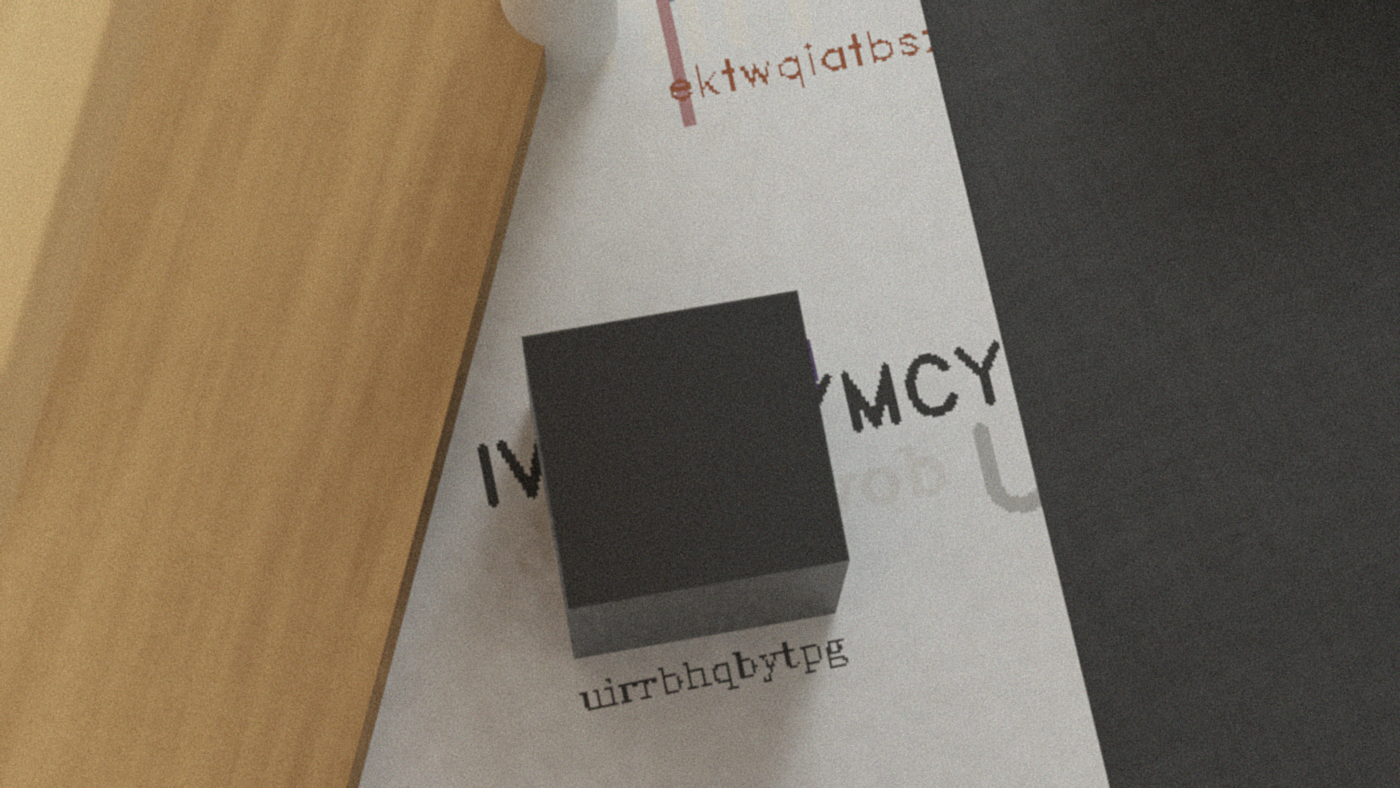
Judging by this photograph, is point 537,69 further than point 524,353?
Yes

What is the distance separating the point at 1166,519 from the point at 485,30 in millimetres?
116

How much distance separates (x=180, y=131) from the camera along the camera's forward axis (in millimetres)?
509

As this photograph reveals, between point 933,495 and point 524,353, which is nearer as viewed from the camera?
point 524,353

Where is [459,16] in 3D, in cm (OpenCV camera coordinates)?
(-3.3, -5.2, 51.3)

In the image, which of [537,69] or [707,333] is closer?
[707,333]

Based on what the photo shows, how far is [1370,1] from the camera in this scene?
0.531 m

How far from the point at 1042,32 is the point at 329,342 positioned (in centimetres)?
11.2

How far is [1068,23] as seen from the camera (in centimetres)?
53.0

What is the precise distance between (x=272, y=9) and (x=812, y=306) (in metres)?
0.086

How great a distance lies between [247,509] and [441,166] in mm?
54

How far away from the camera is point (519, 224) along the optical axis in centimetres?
52.1

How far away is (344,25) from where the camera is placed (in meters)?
0.513

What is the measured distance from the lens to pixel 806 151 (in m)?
0.524

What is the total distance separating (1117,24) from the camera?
530 mm

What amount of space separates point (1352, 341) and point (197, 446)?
6.34 inches

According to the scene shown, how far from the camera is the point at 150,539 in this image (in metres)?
0.495

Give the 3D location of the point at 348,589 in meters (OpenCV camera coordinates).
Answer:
(-0.047, 0.026, 0.494)

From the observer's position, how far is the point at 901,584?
509mm

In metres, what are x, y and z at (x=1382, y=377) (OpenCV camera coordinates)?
(0.095, -0.002, 0.518)

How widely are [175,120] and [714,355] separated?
86 mm
